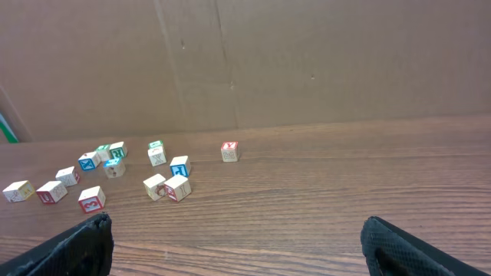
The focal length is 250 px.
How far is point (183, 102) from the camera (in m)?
0.664
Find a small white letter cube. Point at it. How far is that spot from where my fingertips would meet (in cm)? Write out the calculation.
Where the fingertips would meet: at (242, 228), depth ≈ 9.5 cm
Small white letter cube: at (154, 183), depth ≈ 42.5 cm
Ahead = object depth − fingertip depth = 42.5 − 9.5 = 33.0 cm
Right of the fingertips ≈ -15.2 cm
Down from the fingertips ≈ 4.5 cm
Total distance = √(ahead² + right² + down²) = √(33.0² + (-15.2)² + 4.5²) = 36.6 cm
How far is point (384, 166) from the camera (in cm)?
41.7
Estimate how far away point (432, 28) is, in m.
0.487
